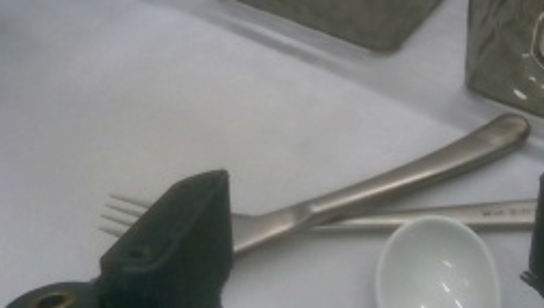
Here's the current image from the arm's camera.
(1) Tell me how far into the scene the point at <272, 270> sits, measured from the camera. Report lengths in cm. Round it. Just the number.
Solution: 19
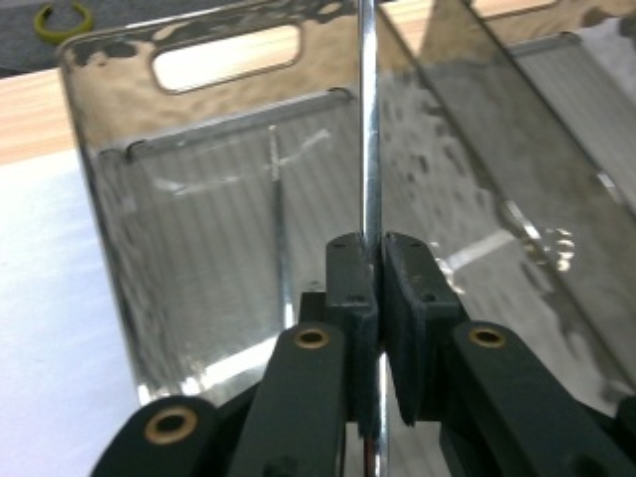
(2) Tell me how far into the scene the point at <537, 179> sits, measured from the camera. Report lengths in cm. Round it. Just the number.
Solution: 22
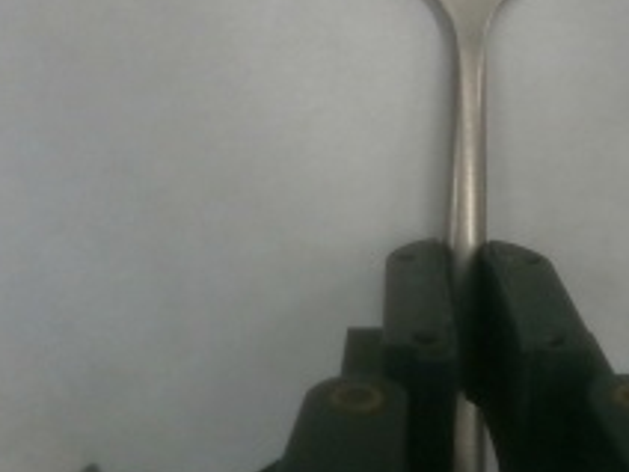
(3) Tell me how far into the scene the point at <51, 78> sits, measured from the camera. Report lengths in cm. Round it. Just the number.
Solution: 12
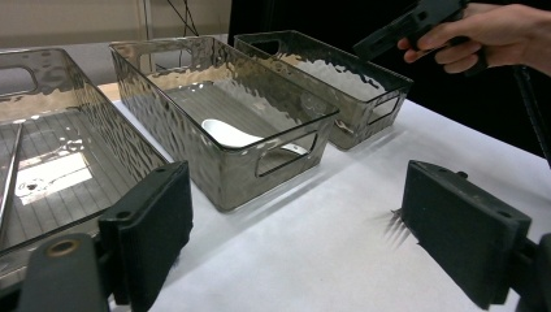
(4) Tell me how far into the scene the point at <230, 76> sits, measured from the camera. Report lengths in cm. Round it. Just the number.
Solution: 44
